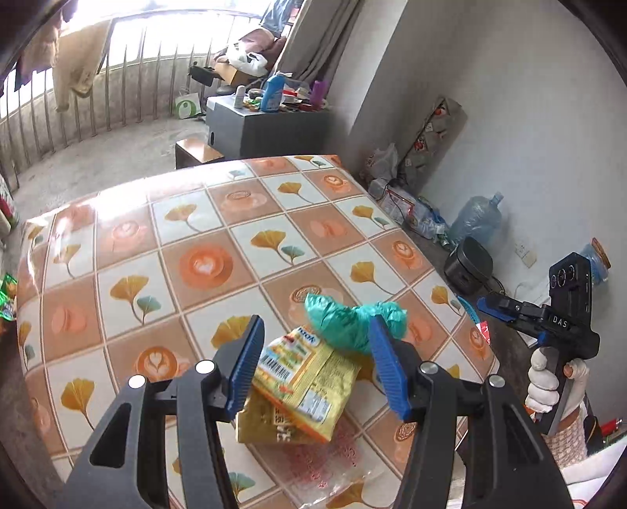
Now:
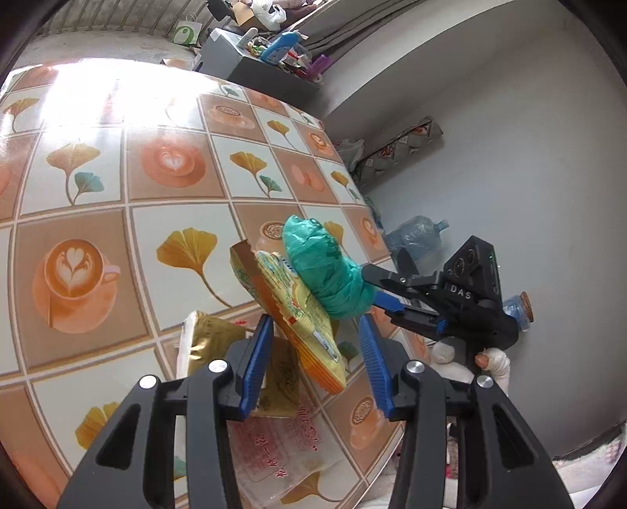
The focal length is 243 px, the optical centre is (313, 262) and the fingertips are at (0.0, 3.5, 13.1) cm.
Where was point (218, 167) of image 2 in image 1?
[242, 256]
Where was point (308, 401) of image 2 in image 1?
[349, 428]
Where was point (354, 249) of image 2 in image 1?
[388, 279]
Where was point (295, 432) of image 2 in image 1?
[337, 452]
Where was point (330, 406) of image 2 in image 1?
[371, 429]
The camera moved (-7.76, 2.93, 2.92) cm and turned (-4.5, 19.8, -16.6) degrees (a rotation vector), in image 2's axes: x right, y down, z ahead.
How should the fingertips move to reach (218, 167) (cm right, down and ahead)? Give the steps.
Match in image 1: (242, 256)
Lens distortion: too large to triangulate
Estimated depth ≈ 22.1 cm
Right of the camera ≈ -9.7 cm
Down from the camera ≈ -9.8 cm
Offset = (right, down, depth) − fingertips = (-9.7, -9.8, 22.1) − (0.0, 3.5, 13.1) = (-9.7, -13.3, 9.0) cm
Between the fingers? no
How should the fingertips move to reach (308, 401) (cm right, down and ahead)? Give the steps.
Match in image 1: (349, 428)
Lens distortion: noticeable, but triangulation still works here
Corrected for the turn = (349, 428) rotated by (4.5, -19.8, 16.6) degrees = (219, 399)
Disparity in x = 219 − 308 = -89 px
Pixels from centre = 219 − 313 = -94 px
Depth = (focal length × move right − pixels from centre × move ahead) ÷ disparity = (243 × (-7.76) − (-94) × 2.92) ÷ (-89) = (-1885.68 − (-274.48)) ÷ (-89) = -1611.2 ÷ (-89) = 18.1 cm
Right of the camera ≈ -0.4 cm
Down from the camera ≈ 11.8 cm
Offset = (right, down, depth) − fingertips = (-0.4, 11.8, 18.1) − (0.0, 3.5, 13.1) = (-0.4, 8.3, 5.0) cm
Between the fingers? no
